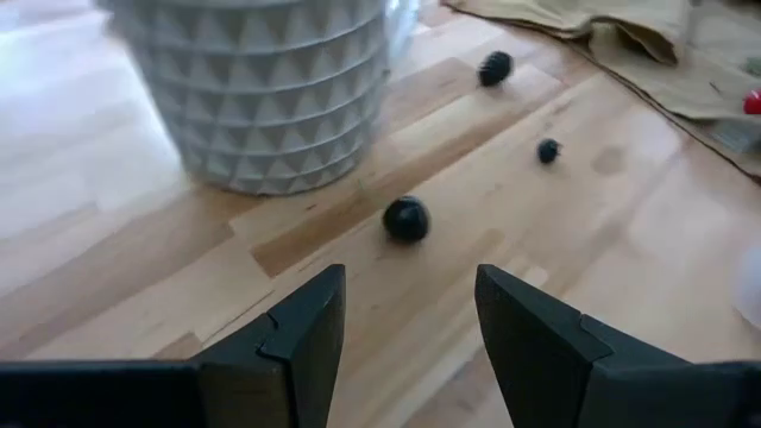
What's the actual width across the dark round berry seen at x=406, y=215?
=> 2.4 centimeters
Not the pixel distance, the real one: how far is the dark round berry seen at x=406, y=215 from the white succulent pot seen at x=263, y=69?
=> 9.3 centimeters
